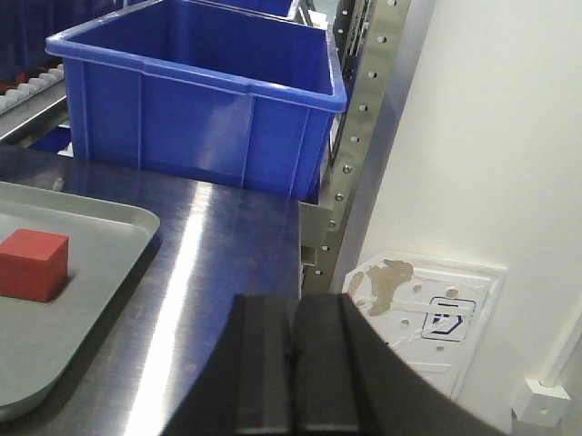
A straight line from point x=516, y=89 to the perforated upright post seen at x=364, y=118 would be 0.262m long.
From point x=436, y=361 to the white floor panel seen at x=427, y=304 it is 0.132m.
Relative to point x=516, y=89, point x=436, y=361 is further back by 0.173m.
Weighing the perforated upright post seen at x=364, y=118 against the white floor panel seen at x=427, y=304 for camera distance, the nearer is the perforated upright post.
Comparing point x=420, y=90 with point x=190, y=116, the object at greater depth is point x=420, y=90.
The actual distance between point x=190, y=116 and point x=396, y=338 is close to 0.590m.
